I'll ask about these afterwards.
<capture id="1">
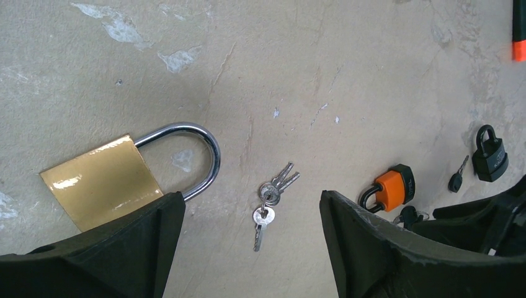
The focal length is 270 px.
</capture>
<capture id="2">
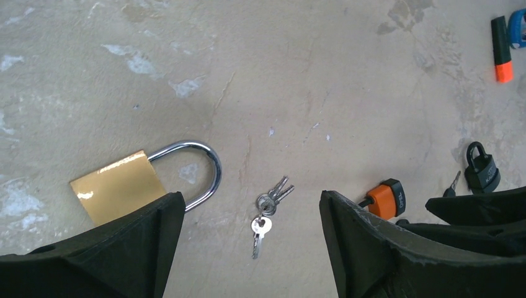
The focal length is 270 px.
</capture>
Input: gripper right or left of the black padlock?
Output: left
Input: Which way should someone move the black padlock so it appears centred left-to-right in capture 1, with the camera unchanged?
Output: left
